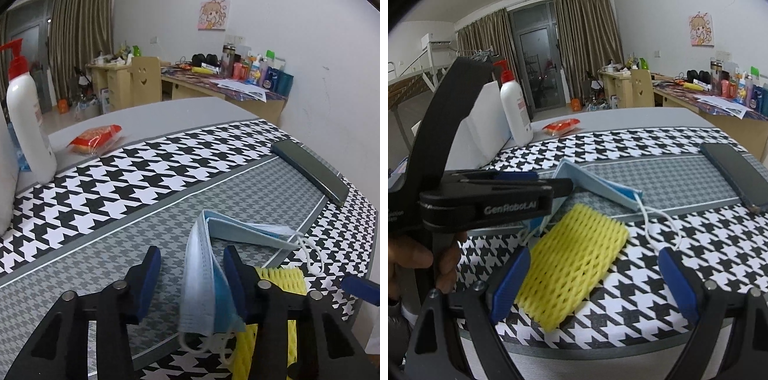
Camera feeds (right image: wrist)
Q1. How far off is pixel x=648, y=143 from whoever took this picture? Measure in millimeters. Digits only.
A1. 292

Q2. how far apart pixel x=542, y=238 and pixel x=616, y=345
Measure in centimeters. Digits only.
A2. 11.2

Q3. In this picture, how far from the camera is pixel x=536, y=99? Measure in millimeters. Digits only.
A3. 3550

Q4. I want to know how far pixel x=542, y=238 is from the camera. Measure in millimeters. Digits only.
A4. 160

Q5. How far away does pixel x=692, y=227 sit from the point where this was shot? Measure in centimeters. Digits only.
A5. 15.0

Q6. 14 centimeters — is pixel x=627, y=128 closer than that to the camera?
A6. no

